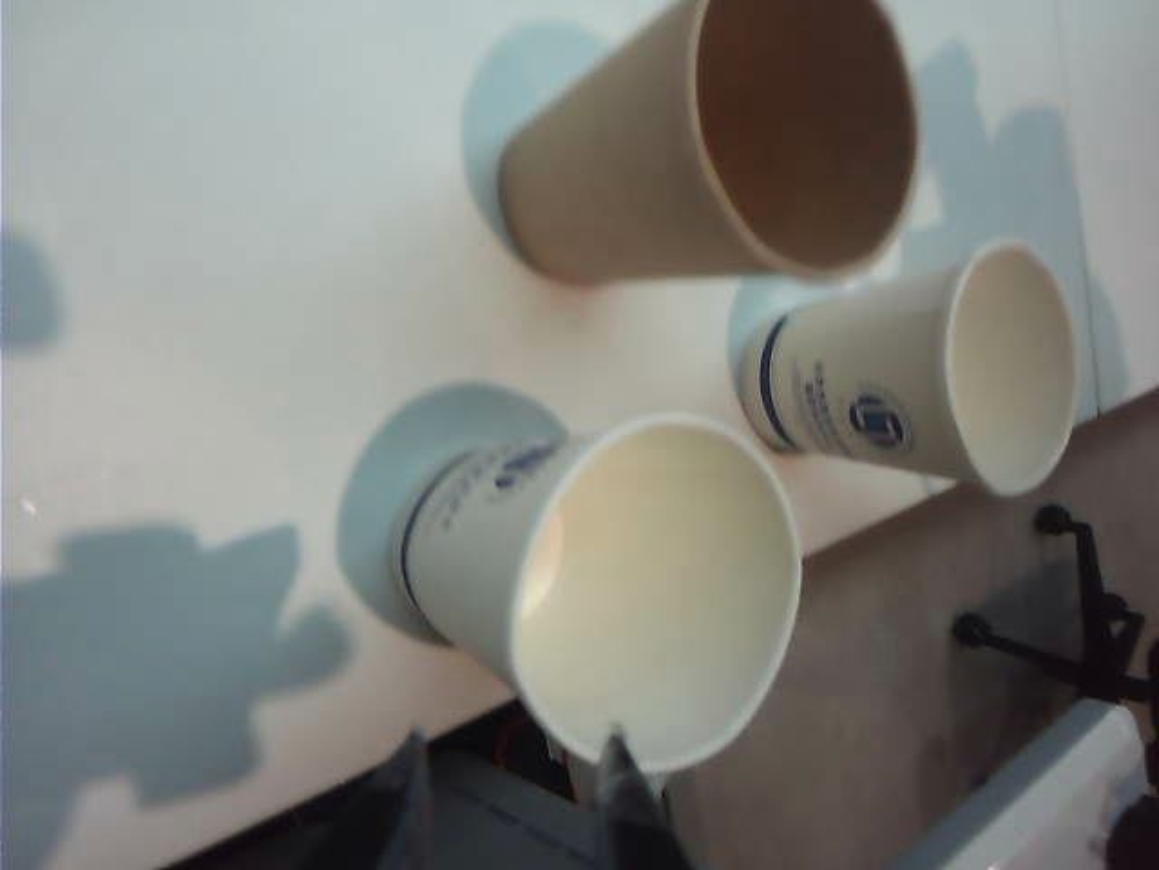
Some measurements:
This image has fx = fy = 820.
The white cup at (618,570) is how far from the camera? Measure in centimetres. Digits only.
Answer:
22.3
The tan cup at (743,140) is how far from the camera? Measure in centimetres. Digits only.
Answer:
21.8
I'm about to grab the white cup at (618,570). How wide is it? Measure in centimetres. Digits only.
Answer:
8.0
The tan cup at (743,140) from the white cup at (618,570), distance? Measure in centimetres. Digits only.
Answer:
11.9
